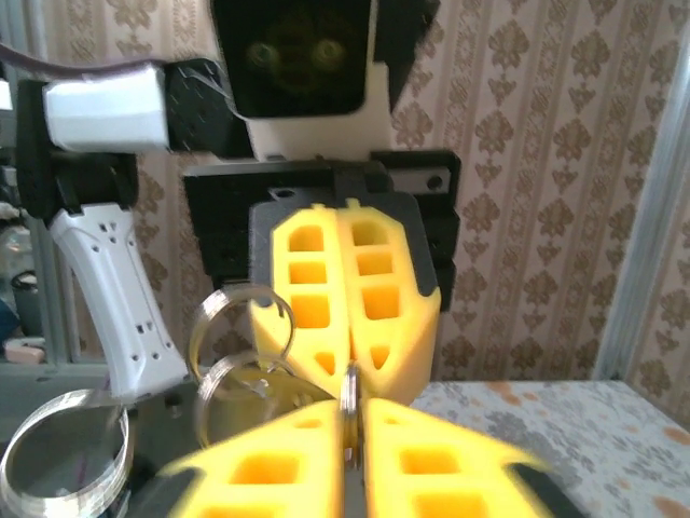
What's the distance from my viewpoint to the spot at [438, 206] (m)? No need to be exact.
Roughly 0.17 m.
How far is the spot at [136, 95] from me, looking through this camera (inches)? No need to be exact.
Roughly 12 in.
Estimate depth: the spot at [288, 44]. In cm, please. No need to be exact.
Roughly 12 cm.
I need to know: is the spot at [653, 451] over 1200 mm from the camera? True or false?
False.
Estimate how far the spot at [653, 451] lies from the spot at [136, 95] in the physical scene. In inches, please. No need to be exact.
Roughly 30 in.
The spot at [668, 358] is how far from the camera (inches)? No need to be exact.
Roughly 29 in.
